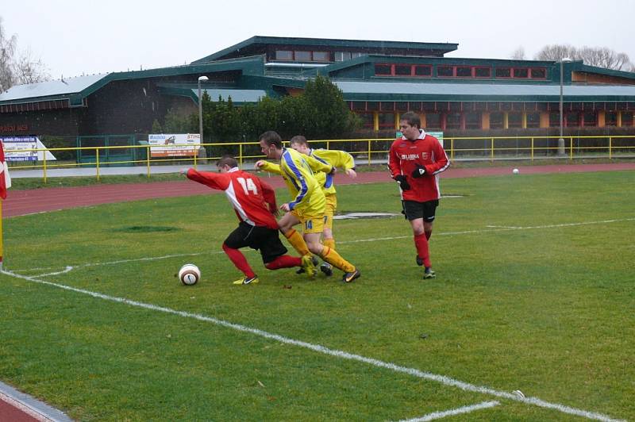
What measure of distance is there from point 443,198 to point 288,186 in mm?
13328

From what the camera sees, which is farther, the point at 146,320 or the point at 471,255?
the point at 471,255

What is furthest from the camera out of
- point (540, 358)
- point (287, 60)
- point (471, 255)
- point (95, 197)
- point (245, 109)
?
point (287, 60)

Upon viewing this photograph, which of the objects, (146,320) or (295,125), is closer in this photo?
(146,320)

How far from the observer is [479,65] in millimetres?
65000

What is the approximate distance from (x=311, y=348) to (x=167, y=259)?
5792 millimetres

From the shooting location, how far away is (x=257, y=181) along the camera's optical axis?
971 centimetres

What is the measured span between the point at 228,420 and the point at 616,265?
698 cm

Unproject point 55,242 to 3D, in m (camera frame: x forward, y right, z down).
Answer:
(14.52, -4.61, 0.55)

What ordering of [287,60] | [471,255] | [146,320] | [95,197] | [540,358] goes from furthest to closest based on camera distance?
1. [287,60]
2. [95,197]
3. [471,255]
4. [146,320]
5. [540,358]

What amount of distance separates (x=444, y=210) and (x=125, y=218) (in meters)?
7.41

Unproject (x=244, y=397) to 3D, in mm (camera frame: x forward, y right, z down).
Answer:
(5539, -492, 1248)

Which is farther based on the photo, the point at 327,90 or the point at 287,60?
the point at 287,60

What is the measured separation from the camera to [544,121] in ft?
196

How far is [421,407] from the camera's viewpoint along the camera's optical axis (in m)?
5.24

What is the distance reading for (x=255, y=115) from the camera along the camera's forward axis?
43.2 m

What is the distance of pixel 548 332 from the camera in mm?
7062

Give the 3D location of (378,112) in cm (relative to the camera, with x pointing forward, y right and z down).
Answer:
(5506, 405, -659)

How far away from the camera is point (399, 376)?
5891 millimetres

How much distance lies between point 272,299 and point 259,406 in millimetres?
3520

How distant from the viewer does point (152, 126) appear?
169 feet

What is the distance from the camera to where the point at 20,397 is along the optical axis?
5699 mm

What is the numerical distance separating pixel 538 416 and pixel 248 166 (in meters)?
35.2
